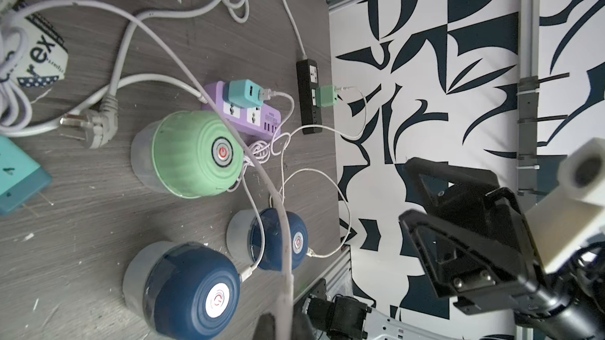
the white plug at <93, 127> depth value (cm) = 23
the mint green grinder max extent (cm) = 12
the teal adapter at <243, 94> to the purple power strip at <253, 121> dist (cm) = 8
the white plug at <93, 127> ↔ the mint green grinder at <187, 157> distance (cm) = 9
the purple power strip z distance from camera (cm) = 42
